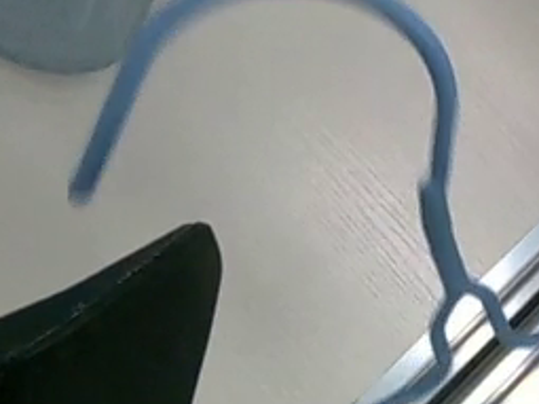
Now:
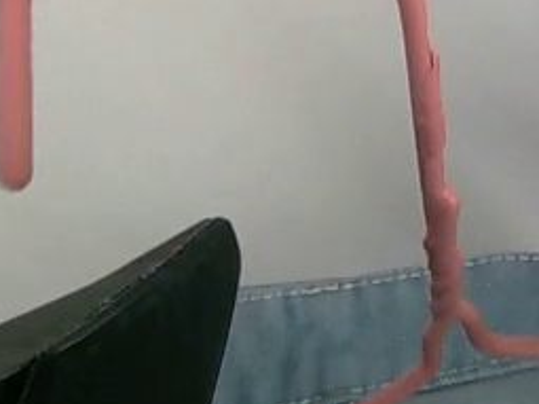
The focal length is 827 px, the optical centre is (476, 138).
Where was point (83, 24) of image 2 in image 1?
out of view
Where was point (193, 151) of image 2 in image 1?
out of view
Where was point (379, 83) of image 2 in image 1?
out of view
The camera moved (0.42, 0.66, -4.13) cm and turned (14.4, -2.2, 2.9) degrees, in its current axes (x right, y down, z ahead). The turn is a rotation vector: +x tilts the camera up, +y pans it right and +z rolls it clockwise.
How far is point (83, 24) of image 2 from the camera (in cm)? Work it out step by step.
Same point in image 1: out of view, so can't triangulate
Depth: about 52.6 cm
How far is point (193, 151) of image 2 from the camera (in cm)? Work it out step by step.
Same point in image 1: out of view, so can't triangulate
Depth: about 51.6 cm
